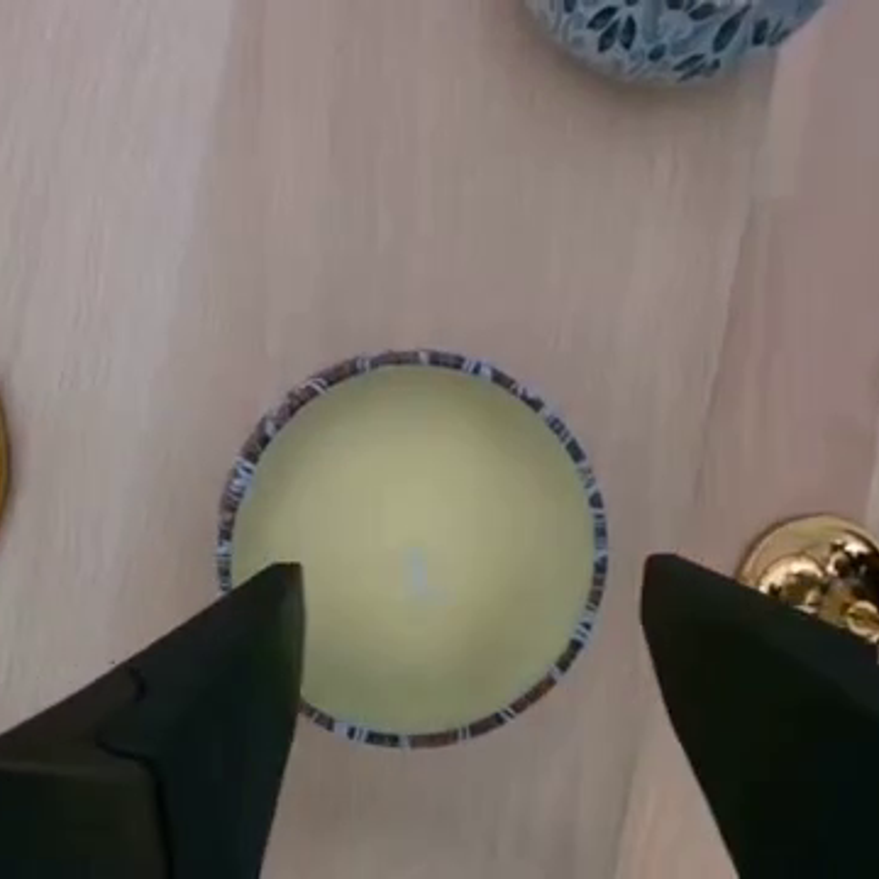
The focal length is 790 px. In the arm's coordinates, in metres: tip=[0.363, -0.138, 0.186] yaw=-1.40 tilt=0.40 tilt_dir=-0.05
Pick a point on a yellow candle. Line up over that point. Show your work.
Yellow candle: pixel (413, 543)
Spot straight below the gripper: (448, 571)
Gap right in the picture ~ -0.005 m
Gap up in the picture ~ 0.005 m
Picture right, in the arm's axes = (cos(yaw), sin(yaw)) = (cos(-1.40), sin(-1.40)) = (0.170, -0.985)
Picture up, in the arm's axes = (-sin(yaw), cos(yaw)) = (0.985, 0.170)
Move = gap right * picture right + gap up * picture up = -0.005 * (0.170, -0.985) + 0.005 * (0.985, 0.170) = (0.004, 0.006) m
Goal = tip + move = (0.363, -0.138) + (0.004, 0.006) = (0.367, -0.132) m
Length of the move = sqrt(0.004**2 + 0.006**2) = 0.007 m
Lined up already (within 0.02 m)? 0.007 < 0.02, so yes
